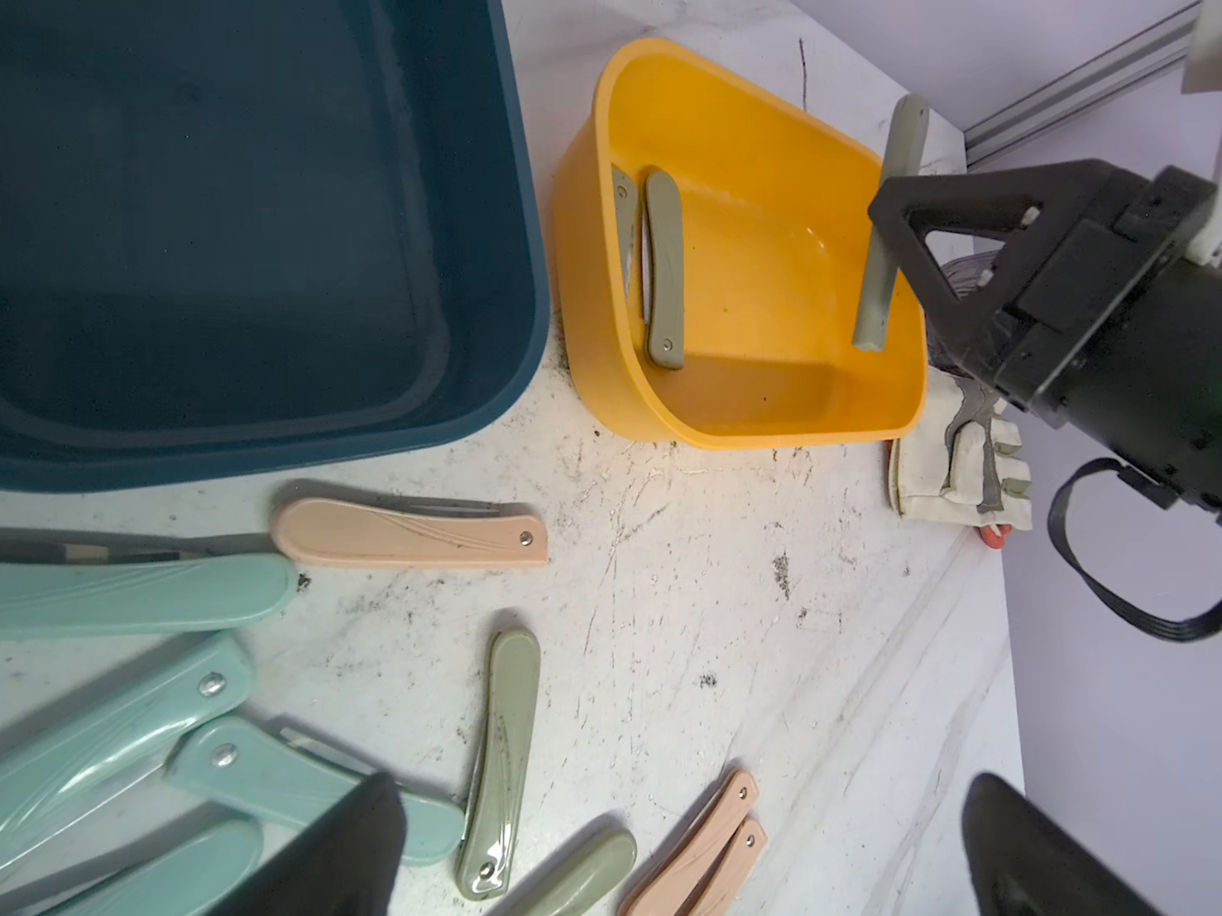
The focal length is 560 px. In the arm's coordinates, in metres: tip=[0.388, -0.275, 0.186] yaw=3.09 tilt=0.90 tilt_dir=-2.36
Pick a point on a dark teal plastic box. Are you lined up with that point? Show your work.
Dark teal plastic box: at (208, 257)
Where the gripper would land if lowered straight down: (421, 680)
Offset right in the image ≈ -0.077 m
Offset up in the image ≈ 0.135 m
Image right, in the arm's axes = (cos(yaw), sin(yaw)) = (cos(3.09), sin(3.09)) = (-0.999, 0.052)
Image up, in the arm's axes = (-sin(yaw), cos(yaw)) = (-0.052, -0.999)
Move = offset right × image right + offset up × image up = -0.077 × (-0.999, 0.052) + 0.135 × (-0.052, -0.999) = (0.070, -0.139) m
Goal = tip + move = (0.388, -0.275) + (0.070, -0.139) = (0.458, -0.414) m
Distance to move = √(0.070² + (-0.139)²) = 0.156 m
Lined up (within 0.02 m)? 0.156 ≥ 0.02, so no
